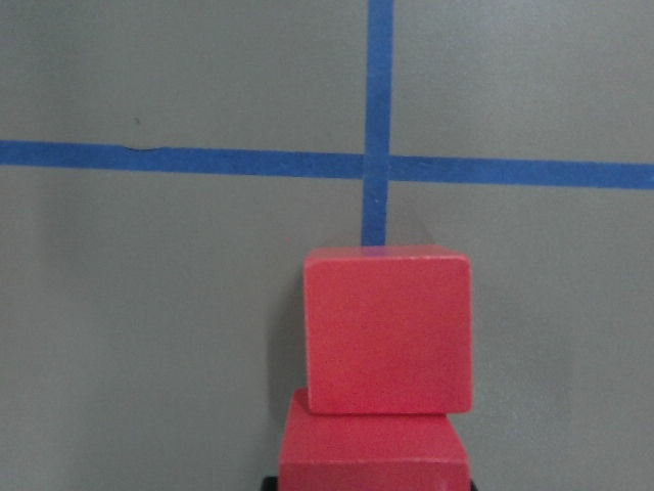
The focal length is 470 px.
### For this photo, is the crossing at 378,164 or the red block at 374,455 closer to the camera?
The red block.

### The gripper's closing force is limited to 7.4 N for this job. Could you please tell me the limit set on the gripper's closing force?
7.4 N

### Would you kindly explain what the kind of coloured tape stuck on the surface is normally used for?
It is normally used for marking out lines or areas, or for masking surfaces when painting.

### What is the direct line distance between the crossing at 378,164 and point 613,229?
Approx. 9.8 centimeters.

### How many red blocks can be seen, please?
Two red blocks

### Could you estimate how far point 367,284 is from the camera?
Approx. 14.5 centimeters.

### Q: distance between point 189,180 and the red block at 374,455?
Approx. 12.6 centimeters.

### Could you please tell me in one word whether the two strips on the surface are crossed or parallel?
Crossed

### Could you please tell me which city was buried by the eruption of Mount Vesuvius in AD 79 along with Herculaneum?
Pompeii

